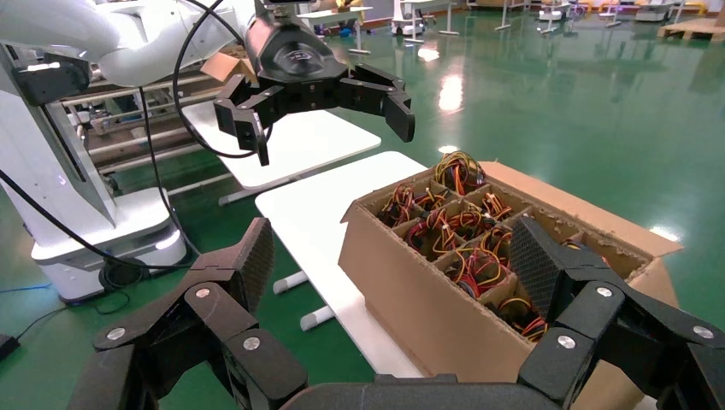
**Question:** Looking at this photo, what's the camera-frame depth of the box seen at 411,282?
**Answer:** 53.8 cm

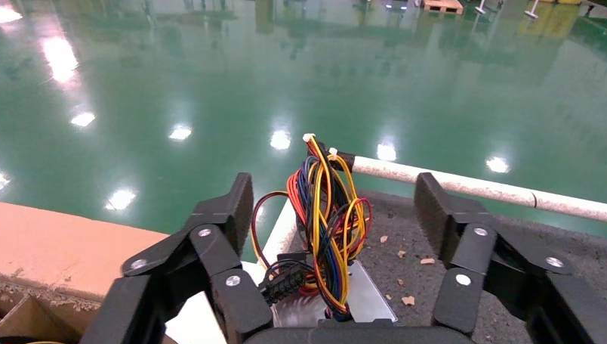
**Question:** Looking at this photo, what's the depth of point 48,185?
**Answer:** 176.0 cm

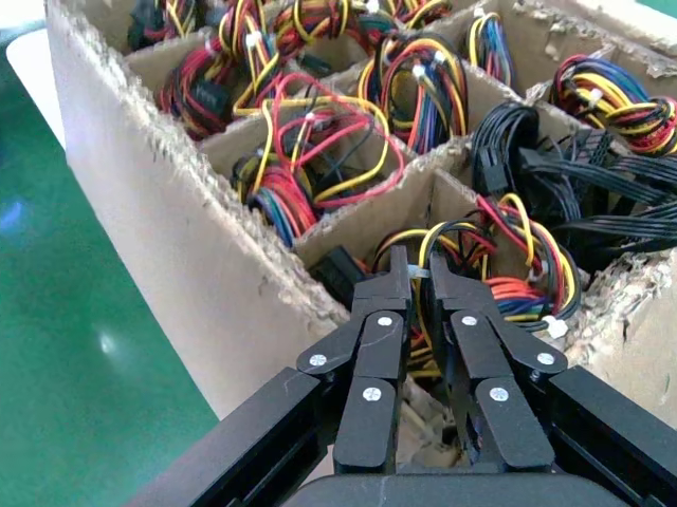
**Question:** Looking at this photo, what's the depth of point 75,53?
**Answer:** 29.9 cm

